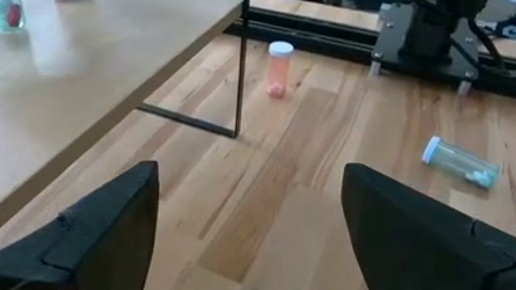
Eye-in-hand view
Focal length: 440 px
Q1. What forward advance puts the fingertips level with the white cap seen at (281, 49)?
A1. 39.7 cm

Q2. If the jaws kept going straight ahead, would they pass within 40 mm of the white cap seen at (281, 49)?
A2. No

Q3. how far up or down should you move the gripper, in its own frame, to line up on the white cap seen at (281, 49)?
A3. 5.3 cm down

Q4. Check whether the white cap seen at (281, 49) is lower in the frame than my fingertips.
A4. No

